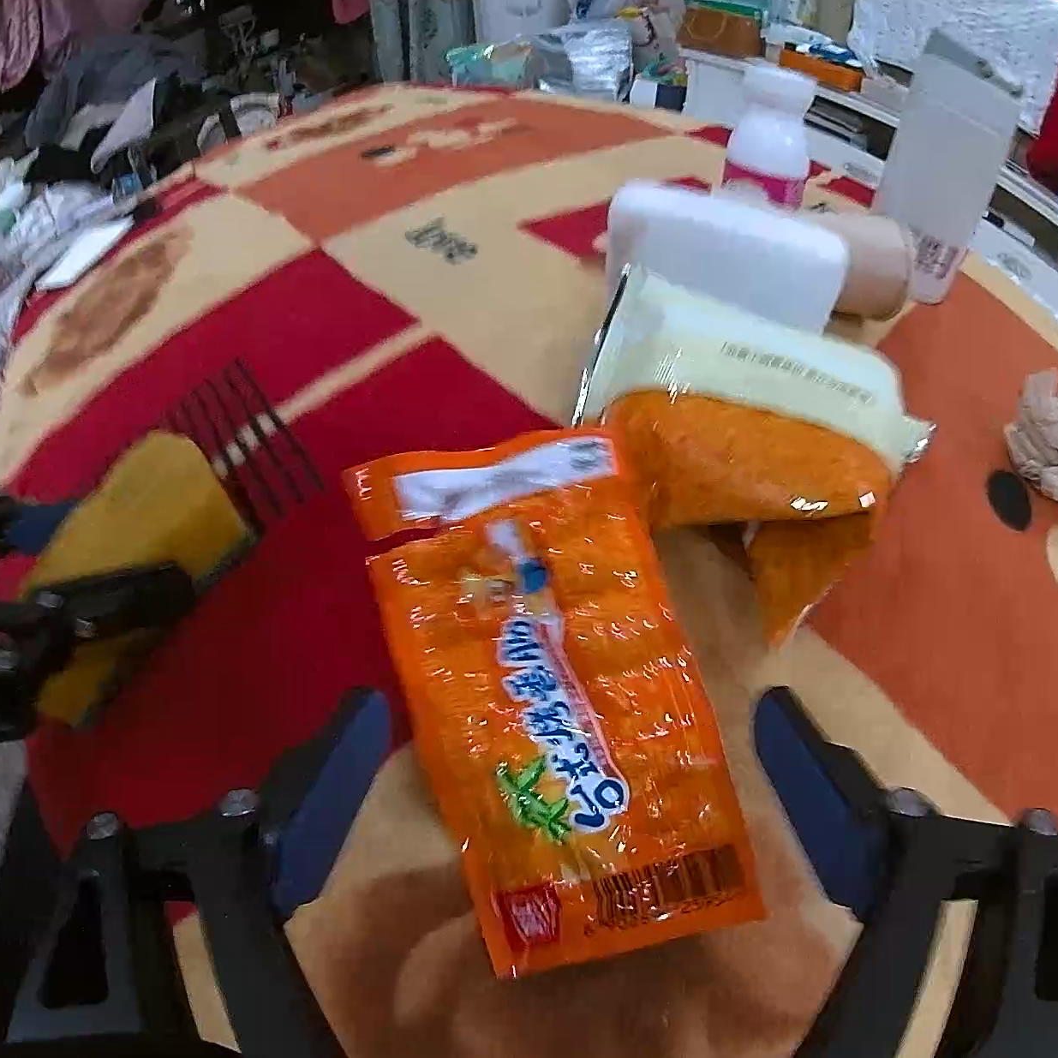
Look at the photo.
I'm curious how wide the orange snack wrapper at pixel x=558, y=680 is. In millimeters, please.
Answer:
65 millimeters.
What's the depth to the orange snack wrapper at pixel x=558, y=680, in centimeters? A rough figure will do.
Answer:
11 centimeters.
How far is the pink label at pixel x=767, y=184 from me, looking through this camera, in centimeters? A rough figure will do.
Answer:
23 centimeters.
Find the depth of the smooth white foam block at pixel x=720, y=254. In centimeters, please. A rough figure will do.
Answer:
16 centimeters.
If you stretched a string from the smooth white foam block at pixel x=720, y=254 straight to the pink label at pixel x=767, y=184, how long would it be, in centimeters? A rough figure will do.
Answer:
14 centimeters.
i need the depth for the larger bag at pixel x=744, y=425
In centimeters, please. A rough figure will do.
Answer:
12 centimeters.
